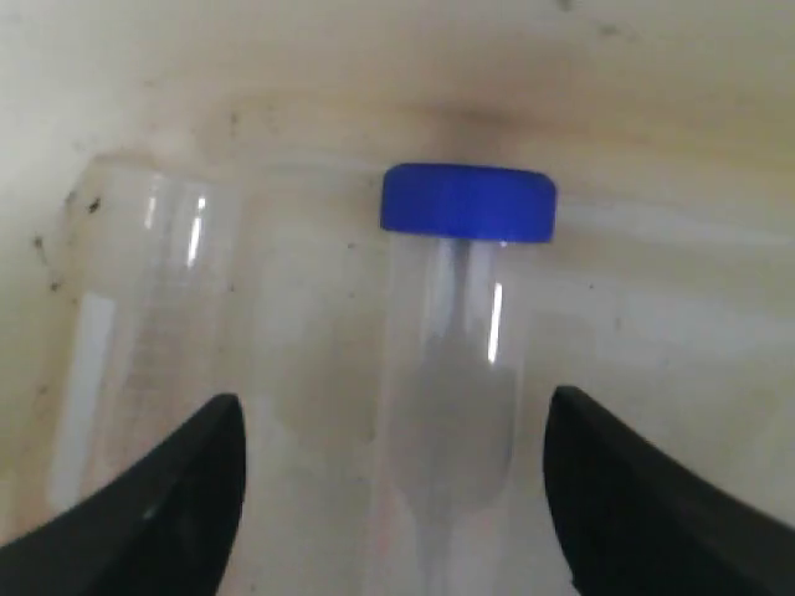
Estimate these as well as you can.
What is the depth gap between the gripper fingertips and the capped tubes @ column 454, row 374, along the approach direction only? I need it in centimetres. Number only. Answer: 2.4
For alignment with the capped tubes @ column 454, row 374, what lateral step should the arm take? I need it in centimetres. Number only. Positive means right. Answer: 1.4
